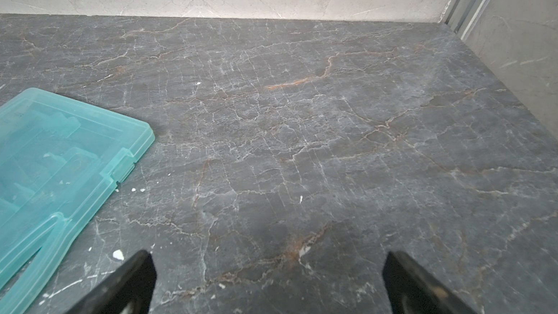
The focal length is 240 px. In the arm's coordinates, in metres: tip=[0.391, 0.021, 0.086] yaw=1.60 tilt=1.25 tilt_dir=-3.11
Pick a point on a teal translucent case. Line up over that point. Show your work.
Teal translucent case: at (35, 166)
Spot straight below the gripper: (272, 304)
Error right in the picture ≈ -0.207 m
Error up in the picture ≈ 0.087 m
Picture right, in the arm's axes = (cos(yaw), sin(yaw)) = (cos(1.60), sin(1.60)) = (-0.029, 1.000)
Picture up, in the arm's axes = (-sin(yaw), cos(yaw)) = (-1.000, -0.029)
Move = error right × picture right + error up × picture up = -0.207 × (-0.029, 1.000) + 0.087 × (-1.000, -0.029) = (-0.081, -0.210) m
Target = tip + move = (0.391, 0.021) + (-0.081, -0.210) = (0.310, -0.189) m
Length of the move = √((-0.081)² + (-0.210)²) = 0.225 m
Lined up already (within 0.02 m)? 0.225 ≥ 0.02, so no
